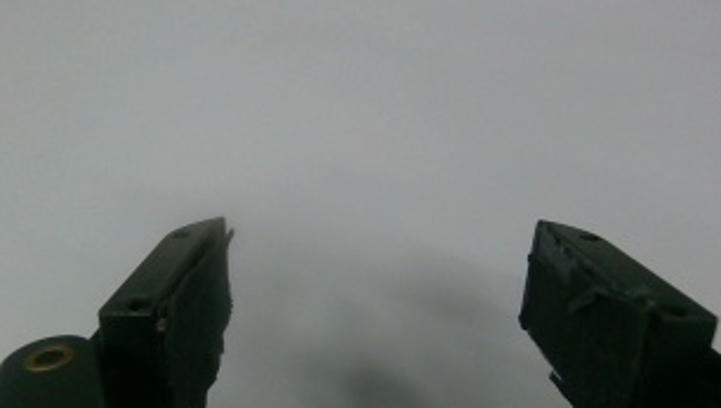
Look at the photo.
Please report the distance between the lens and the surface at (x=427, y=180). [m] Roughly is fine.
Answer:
0.17 metres.
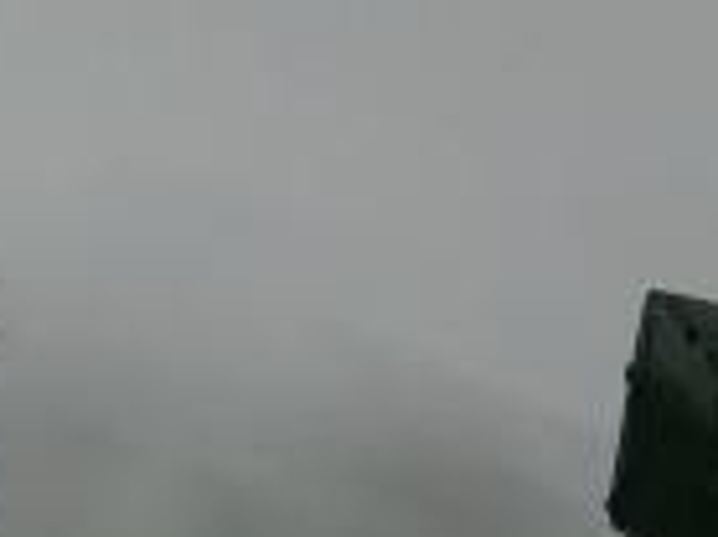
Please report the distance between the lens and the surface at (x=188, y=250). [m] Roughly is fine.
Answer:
0.17 metres.
